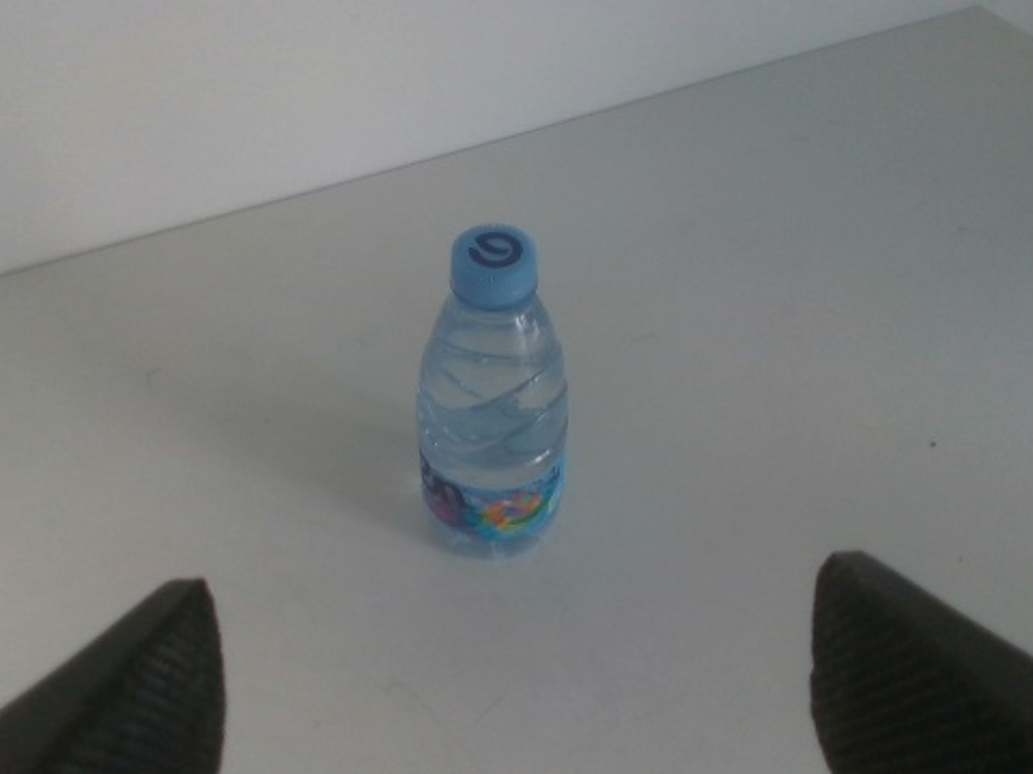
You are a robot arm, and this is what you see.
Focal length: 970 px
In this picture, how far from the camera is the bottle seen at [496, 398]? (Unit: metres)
0.359
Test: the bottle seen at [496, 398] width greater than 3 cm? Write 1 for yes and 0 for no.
1
